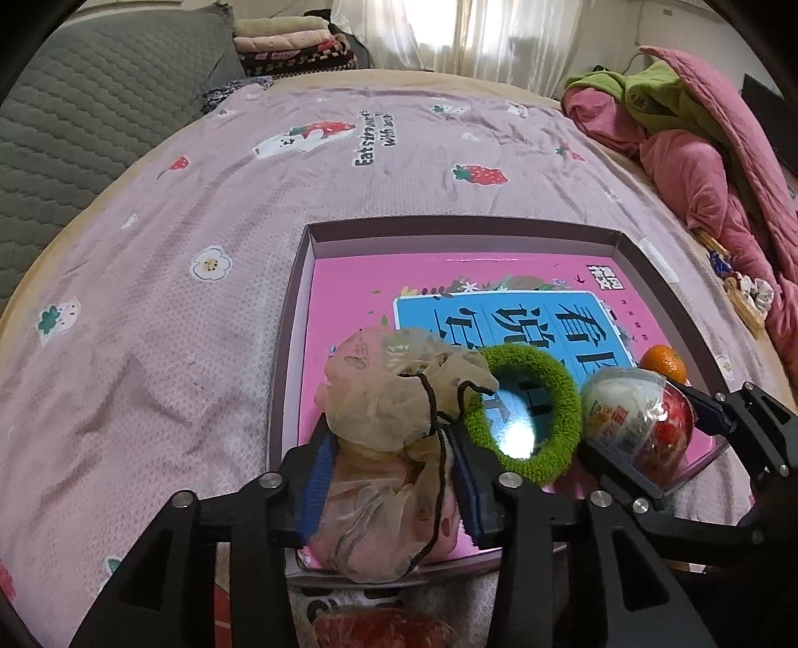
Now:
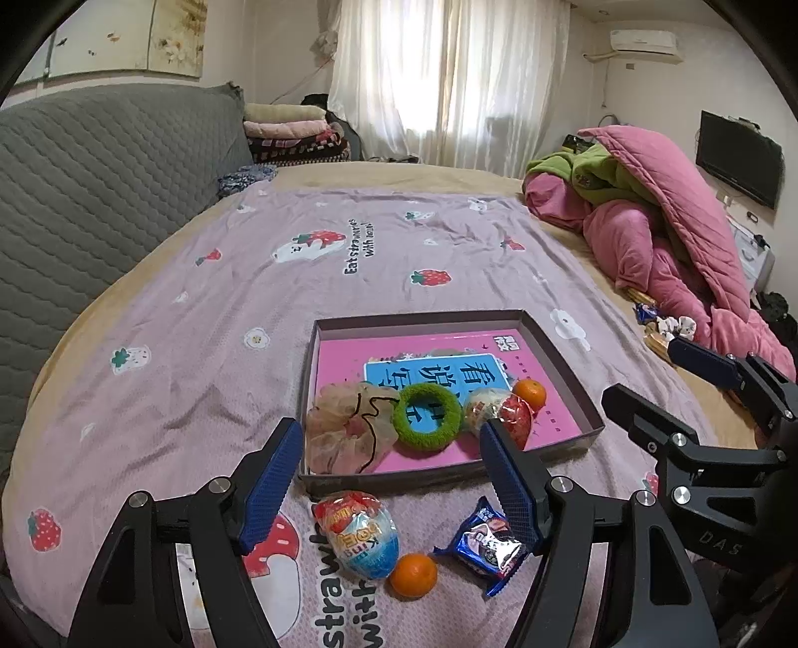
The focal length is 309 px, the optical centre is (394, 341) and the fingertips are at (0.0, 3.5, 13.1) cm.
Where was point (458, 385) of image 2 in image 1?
[558, 345]
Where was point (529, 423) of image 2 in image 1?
[689, 433]
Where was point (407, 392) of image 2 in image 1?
[489, 362]
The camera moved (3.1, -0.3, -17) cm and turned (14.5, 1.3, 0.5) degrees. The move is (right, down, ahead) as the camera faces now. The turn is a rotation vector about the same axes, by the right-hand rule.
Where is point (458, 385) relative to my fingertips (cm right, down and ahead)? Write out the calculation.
Same point in image 1: (558, 345)
Lens distortion: too large to triangulate
Estimated depth ≈ 35.1 cm
Right of the camera ≈ 7.4 cm
Down from the camera ≈ 5.1 cm
Offset = (right, down, depth) − fingertips = (7.4, 5.1, 35.1) − (0.0, 3.5, 13.1) = (7.4, 1.6, 22.0) cm
Is that point where the fingertips would close? no
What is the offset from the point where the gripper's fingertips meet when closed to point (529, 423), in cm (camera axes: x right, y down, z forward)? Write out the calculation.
Same point in image 1: (689, 433)
Lens distortion: too large to triangulate
Estimated depth ≈ 25.9 cm
Right of the camera ≈ 12.6 cm
Down from the camera ≈ 7.6 cm
Offset = (right, down, depth) − fingertips = (12.6, 7.6, 25.9) − (0.0, 3.5, 13.1) = (12.6, 4.1, 12.8) cm
Is that point where the fingertips would close? no
